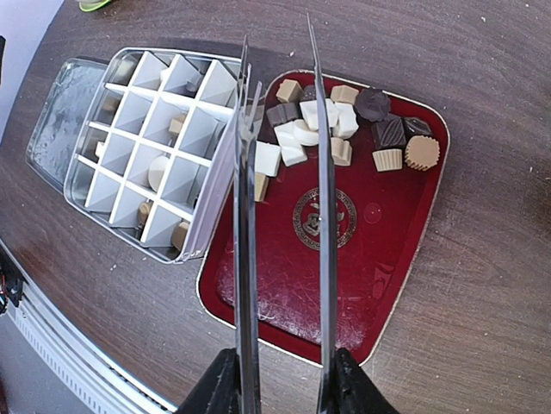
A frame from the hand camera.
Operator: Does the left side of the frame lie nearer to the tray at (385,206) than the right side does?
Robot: no
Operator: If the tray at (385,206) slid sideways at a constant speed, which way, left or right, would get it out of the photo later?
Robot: left
